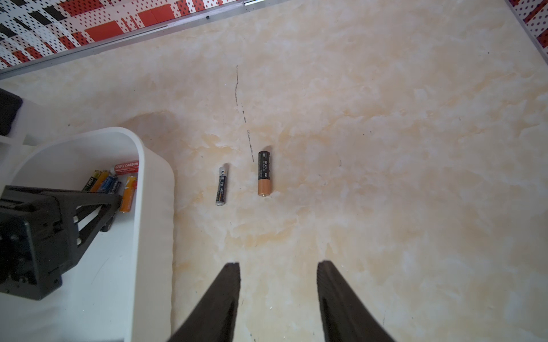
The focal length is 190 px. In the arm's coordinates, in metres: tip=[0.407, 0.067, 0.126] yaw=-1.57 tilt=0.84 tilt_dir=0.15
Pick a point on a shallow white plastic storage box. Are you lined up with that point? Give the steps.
Shallow white plastic storage box: pixel (111, 302)
Spot straight below the gripper: (294, 262)
Gap right in the picture ≈ -0.205 m
Gap up in the picture ≈ -0.043 m
Picture right, in the arm's axes = (cos(yaw), sin(yaw)) = (cos(-1.57), sin(-1.57)) = (0.001, -1.000)
Picture up, in the arm's axes = (-sin(yaw), cos(yaw)) = (1.000, 0.001)
Move = gap right * picture right + gap up * picture up = -0.205 * (0.001, -1.000) + (-0.043) * (1.000, 0.001) = (-0.043, 0.205) m
New position = tip + move = (0.407, 0.067) + (-0.043, 0.205) = (0.364, 0.272) m
Distance to move = sqrt((-0.043)^2 + 0.205^2) = 0.209 m
Lined up (within 0.02 m)? 0.209 >= 0.02, so no
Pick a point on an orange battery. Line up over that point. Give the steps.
Orange battery: pixel (132, 179)
Spot straight below the gripper: (294, 262)
Gap right in the picture ≈ -0.207 m
Gap up in the picture ≈ 0.087 m
Picture right, in the arm's axes = (cos(yaw), sin(yaw)) = (cos(-1.57), sin(-1.57)) = (0.001, -1.000)
Picture up, in the arm's axes = (-sin(yaw), cos(yaw)) = (1.000, 0.001)
Move = gap right * picture right + gap up * picture up = -0.207 * (0.001, -1.000) + 0.087 * (1.000, 0.001) = (0.087, 0.207) m
New position = tip + move = (0.407, 0.067) + (0.087, 0.207) = (0.494, 0.274) m
Distance to move = sqrt(0.087^2 + 0.207^2) = 0.225 m
Already lined up (within 0.02 m)? 0.225 >= 0.02, so no
